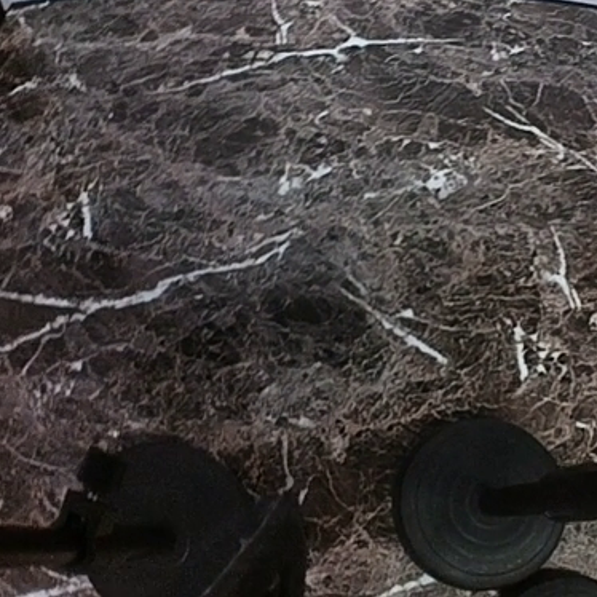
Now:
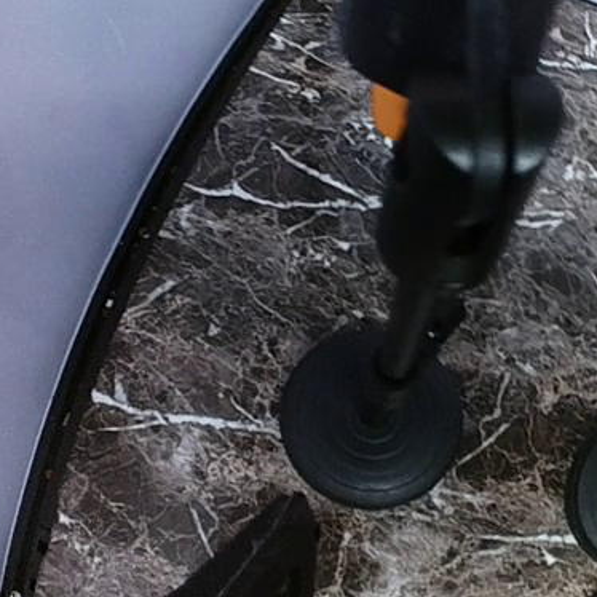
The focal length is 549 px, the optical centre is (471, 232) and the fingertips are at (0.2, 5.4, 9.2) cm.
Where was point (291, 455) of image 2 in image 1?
out of view
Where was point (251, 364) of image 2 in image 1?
[43, 525]
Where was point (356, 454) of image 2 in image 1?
[166, 583]
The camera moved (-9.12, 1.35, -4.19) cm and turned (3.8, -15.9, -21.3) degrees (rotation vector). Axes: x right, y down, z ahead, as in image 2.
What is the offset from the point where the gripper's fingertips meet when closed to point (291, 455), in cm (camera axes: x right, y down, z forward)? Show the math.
Same point in image 1: out of view, so can't triangulate
Depth ≈ 29.0 cm
Right of the camera ≈ -10.5 cm
Down from the camera ≈ 13.0 cm
From the fingertips = (right, down, depth) - fingertips = (-10.5, 13.0, 29.0) - (0.2, 5.4, 9.2) = (-10.7, 7.6, 19.8) cm
Between the fingers? no
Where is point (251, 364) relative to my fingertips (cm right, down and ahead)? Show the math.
Same point in image 1: (43, 525)
Lens distortion: too large to triangulate
Depth ≈ 31.7 cm
Right of the camera ≈ -13.7 cm
Down from the camera ≈ 8.3 cm
From the fingertips = (right, down, depth) - fingertips = (-13.7, 8.3, 31.7) - (0.2, 5.4, 9.2) = (-13.9, 2.9, 22.5) cm
Between the fingers? no
